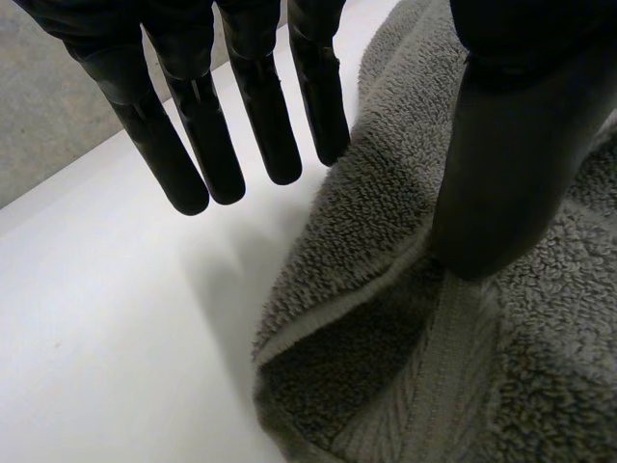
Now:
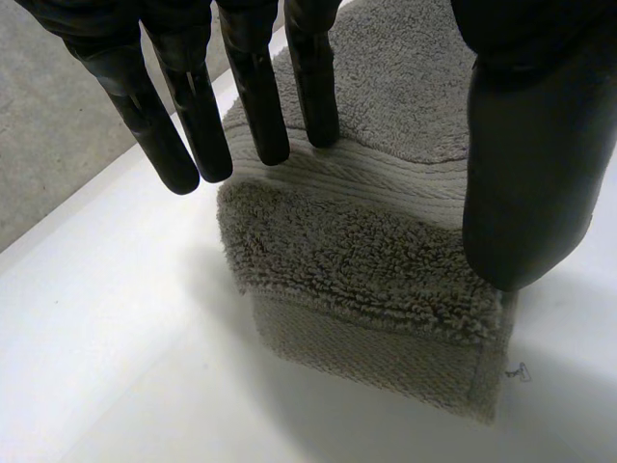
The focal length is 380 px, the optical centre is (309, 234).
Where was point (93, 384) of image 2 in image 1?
[251, 291]
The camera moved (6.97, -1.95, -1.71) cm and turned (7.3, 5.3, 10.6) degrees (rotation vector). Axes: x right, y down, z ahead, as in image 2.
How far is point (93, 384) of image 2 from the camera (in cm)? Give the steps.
In image 1: (251, 291)
Lens distortion: small
With the camera's turn undone = (251, 291) rotated by (-7.3, -5.3, -10.6) degrees = (229, 357)
Parallax in x = 229 − 93 = 136 px
Pixels from centre = 229 − 309 = -80 px
Depth = (focal length × move right − pixels from centre × move ahead) ÷ parallax = (380 × 6.97 − (-80) × (-1.71)) ÷ 136 = (2648.6 − 136.8) ÷ 136 = 2511.8 ÷ 136 = 18.5 cm
